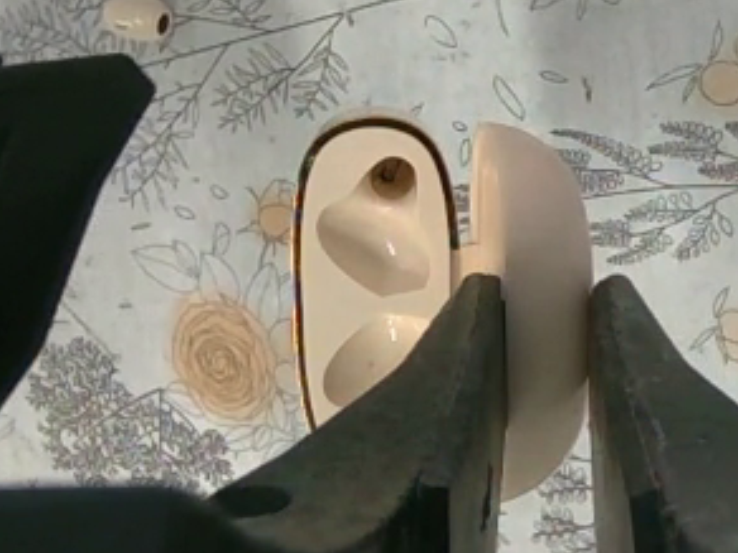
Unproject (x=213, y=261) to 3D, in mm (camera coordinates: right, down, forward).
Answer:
(-45, -5, 341)

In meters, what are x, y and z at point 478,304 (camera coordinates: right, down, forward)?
(0.013, 0.003, 0.129)

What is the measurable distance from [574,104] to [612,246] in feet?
0.121

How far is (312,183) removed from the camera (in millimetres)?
157

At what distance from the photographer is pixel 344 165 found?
0.511 feet

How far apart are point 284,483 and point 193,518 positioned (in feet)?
0.154

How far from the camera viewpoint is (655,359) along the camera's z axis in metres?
0.107

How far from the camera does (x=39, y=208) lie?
23.2 cm

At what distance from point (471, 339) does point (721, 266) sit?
6.28 inches

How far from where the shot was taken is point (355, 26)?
0.953 ft

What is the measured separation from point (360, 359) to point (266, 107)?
16.7 centimetres

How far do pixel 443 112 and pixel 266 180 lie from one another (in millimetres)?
62

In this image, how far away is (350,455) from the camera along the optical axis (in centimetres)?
8.8

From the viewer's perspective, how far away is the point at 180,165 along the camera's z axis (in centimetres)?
33.7

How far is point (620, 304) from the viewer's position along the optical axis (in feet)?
0.414

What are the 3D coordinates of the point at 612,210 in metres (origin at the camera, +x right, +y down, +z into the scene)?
(0.061, -0.016, 0.267)

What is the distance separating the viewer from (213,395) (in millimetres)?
358
